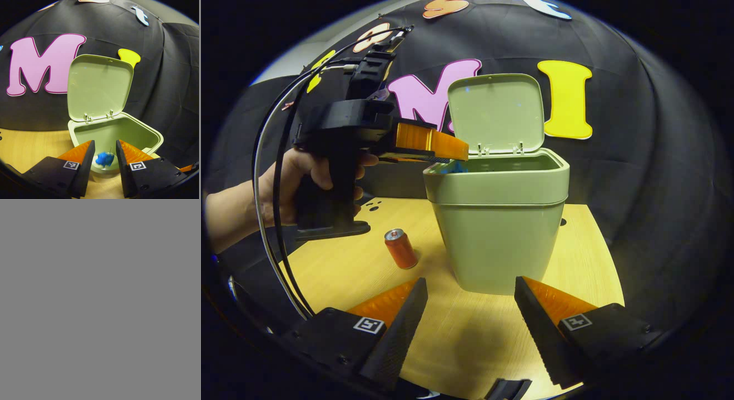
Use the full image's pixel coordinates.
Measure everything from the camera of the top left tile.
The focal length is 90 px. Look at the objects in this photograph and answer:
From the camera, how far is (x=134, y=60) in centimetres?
44.5

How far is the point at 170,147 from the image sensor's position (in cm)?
48.1

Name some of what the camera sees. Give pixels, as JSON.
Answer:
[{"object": "crumpled paper", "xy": [104, 159]}]

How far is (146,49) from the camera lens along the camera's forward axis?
1.447ft

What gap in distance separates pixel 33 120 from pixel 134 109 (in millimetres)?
719

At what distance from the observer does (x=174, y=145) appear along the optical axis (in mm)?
463

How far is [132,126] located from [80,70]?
255 mm

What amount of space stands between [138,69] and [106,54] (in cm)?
25.5

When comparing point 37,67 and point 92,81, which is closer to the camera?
point 92,81

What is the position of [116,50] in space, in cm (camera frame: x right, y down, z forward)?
(8.2, -28.2, 38.1)

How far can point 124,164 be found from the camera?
6.5cm

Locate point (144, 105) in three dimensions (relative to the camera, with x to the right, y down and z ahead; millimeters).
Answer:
(386, 59, 693)

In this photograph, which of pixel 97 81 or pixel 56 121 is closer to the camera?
pixel 97 81

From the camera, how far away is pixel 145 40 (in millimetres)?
402

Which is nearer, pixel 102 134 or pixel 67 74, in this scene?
pixel 102 134

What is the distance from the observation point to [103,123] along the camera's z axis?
30.6 centimetres

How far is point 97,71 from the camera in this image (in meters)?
0.223

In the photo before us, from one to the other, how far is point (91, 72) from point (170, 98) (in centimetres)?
66.9
